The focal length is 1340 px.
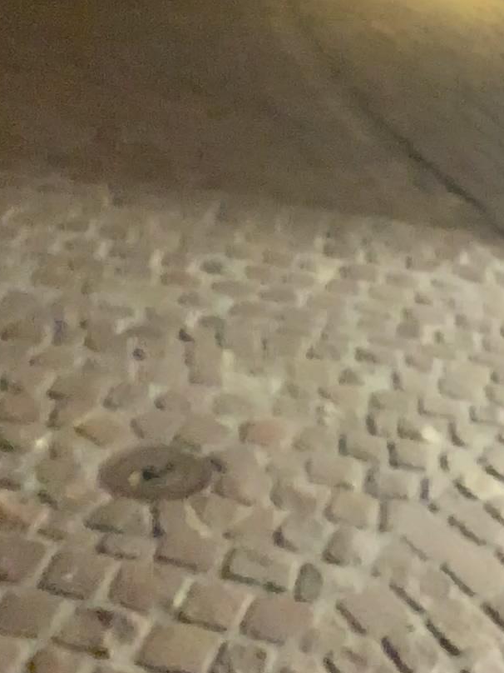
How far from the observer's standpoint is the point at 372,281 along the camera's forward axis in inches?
127

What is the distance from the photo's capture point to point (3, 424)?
242cm

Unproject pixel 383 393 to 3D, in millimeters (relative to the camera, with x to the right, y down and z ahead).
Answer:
(268, 115, 2715)

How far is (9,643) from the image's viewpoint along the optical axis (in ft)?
6.24

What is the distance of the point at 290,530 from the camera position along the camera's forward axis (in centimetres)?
224

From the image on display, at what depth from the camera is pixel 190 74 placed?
14.9 ft

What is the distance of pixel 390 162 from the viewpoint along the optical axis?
4.03 meters

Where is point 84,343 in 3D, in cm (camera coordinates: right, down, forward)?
(-34, 1, 274)

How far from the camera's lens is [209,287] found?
3.07 m

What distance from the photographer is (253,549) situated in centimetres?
217

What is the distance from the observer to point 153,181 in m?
3.64
